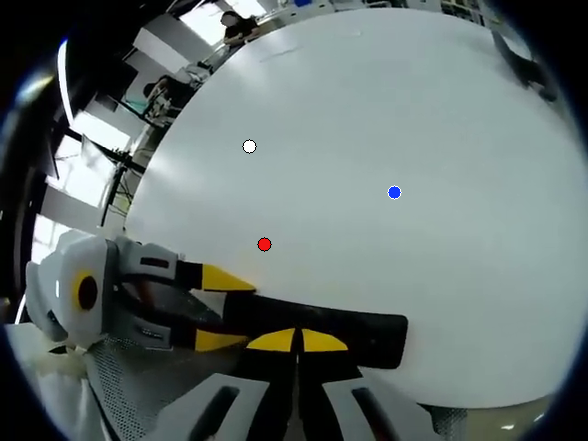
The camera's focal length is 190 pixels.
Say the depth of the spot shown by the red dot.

181 mm

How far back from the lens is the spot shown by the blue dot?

136 mm

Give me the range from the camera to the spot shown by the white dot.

240 mm

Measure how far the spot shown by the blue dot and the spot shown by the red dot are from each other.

124 mm

